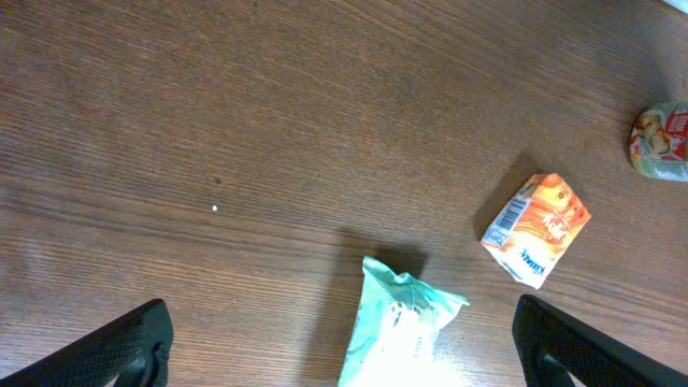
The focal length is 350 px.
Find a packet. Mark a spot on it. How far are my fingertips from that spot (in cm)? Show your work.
Where the fingertips would meet: pixel (341, 318), depth ≈ 9.5 cm
Packet: pixel (531, 232), depth ≈ 25.6 cm
Ahead = object depth − fingertip depth = 25.6 − 9.5 = 16.1 cm
Right of the fingertips ≈ 13.9 cm
Down from the fingertips ≈ -0.5 cm
Straight-line distance = √(ahead² + right² + down²) = √(16.1² + 13.9² + (-0.5)²) = 21.3 cm
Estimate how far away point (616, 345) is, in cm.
7.1
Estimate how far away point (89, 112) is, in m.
0.187
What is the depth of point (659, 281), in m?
0.348
